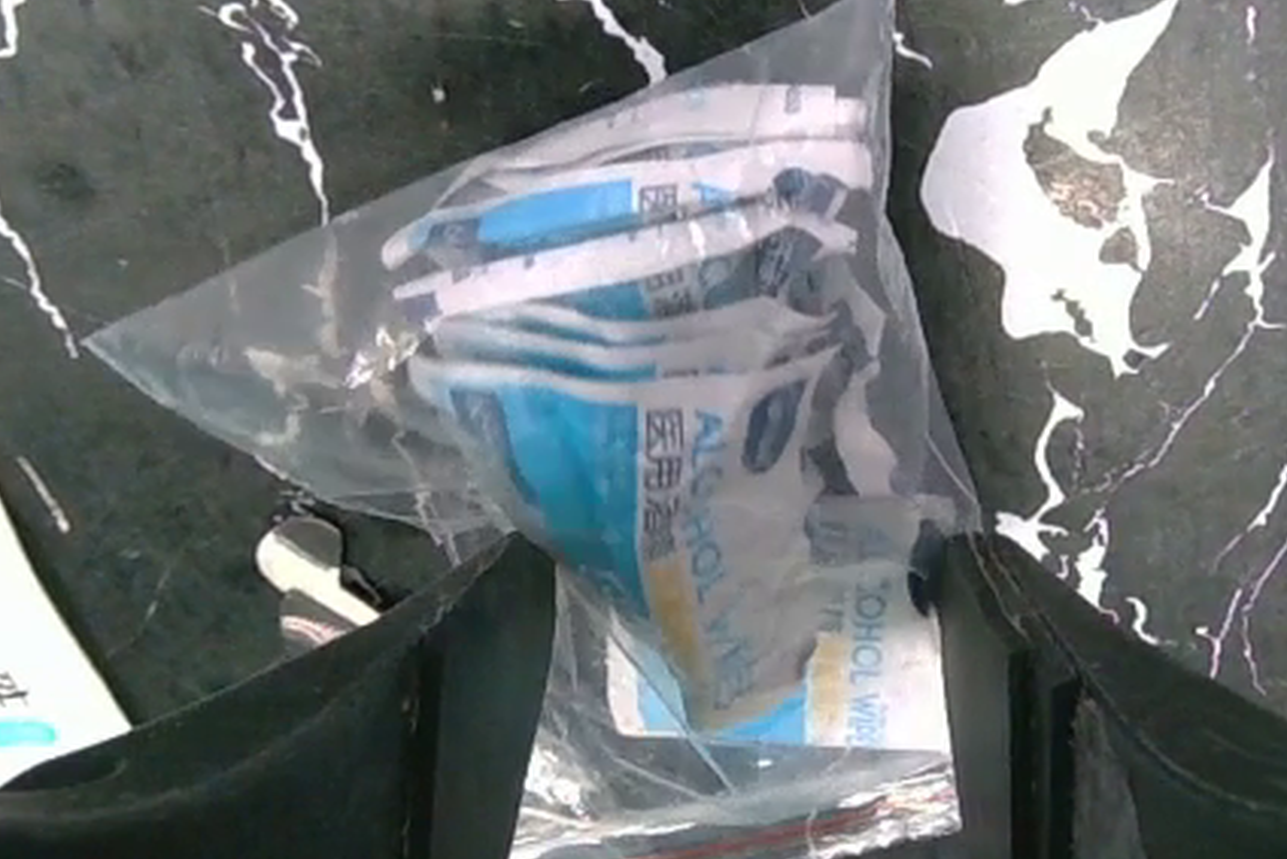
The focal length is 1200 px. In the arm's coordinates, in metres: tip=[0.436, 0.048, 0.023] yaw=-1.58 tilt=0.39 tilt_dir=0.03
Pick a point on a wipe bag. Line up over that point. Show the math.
Wipe bag: at (660, 377)
Where the gripper would land: (744, 552)
Gap right in the image ≈ -0.007 m
Gap up in the image ≈ 0.033 m
Image right, in the arm's axes = (cos(yaw), sin(yaw)) = (cos(-1.58), sin(-1.58)) = (-0.009, -1.000)
Image up, in the arm's axes = (-sin(yaw), cos(yaw)) = (1.000, -0.009)
Move = gap right × image right + gap up × image up = -0.007 × (-0.009, -1.000) + 0.033 × (1.000, -0.009) = (0.033, 0.007) m
Target = tip + move = (0.436, 0.048) + (0.033, 0.007) = (0.469, 0.055) m
Length of the move = √(0.033² + 0.007²) = 0.034 m
Lined up before the move (within 0.02 m)? 0.034 ≥ 0.02, so no
